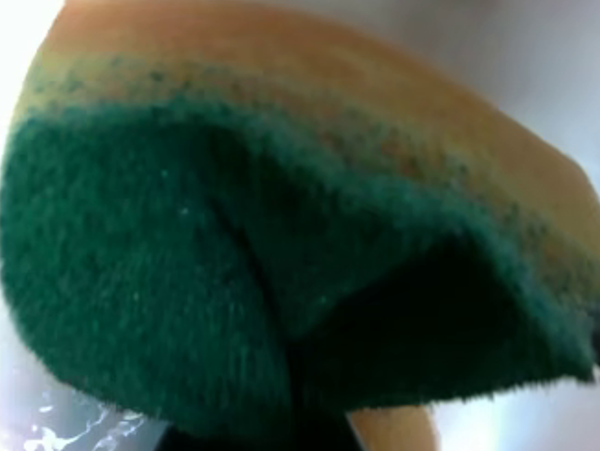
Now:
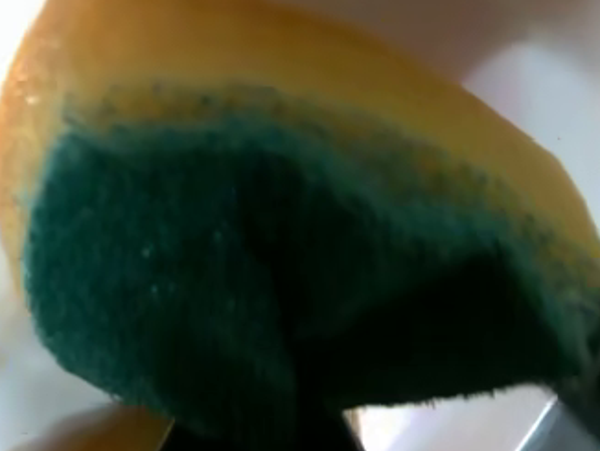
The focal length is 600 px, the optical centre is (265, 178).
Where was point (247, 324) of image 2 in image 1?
moved
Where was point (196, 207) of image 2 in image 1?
moved
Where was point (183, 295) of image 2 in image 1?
moved
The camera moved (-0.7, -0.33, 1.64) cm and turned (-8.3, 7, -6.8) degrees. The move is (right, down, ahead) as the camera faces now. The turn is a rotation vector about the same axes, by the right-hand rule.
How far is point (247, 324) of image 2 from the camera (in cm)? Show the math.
Same point in image 1: it moved, so can't triangulate
Estimated depth: about 8.0 cm
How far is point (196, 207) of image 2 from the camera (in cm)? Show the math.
Same point in image 1: it moved, so can't triangulate
Estimated depth: about 7.8 cm
